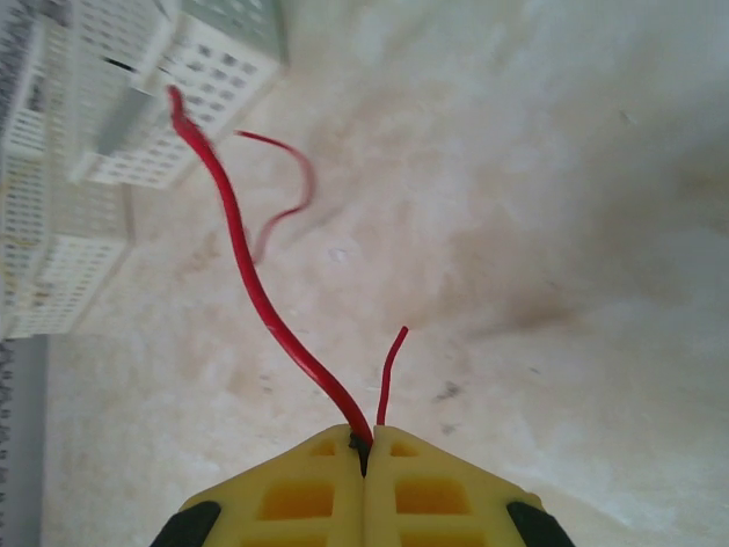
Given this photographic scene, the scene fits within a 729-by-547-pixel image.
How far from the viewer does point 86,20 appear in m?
0.44

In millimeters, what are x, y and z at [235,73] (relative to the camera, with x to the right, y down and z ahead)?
(-87, -135, 309)

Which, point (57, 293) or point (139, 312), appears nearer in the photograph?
point (139, 312)

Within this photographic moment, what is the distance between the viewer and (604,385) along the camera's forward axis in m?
0.16

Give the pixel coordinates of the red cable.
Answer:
(253, 286)

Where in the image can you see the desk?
(514,170)

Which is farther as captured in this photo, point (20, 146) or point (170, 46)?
point (20, 146)

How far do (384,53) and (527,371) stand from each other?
7.26 inches

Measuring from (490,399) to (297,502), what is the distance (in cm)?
13.2

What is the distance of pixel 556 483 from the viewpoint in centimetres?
16.6

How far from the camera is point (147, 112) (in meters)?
0.31

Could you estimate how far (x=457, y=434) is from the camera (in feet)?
0.64

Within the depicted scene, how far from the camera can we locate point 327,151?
0.911 feet

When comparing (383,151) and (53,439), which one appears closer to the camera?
(383,151)

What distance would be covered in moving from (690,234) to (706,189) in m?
0.01

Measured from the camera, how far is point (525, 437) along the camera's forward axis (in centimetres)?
17.6

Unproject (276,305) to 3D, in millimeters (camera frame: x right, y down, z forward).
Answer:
(-57, 21, 297)

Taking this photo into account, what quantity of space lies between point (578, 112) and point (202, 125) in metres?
0.28

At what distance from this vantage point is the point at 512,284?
18.7 centimetres
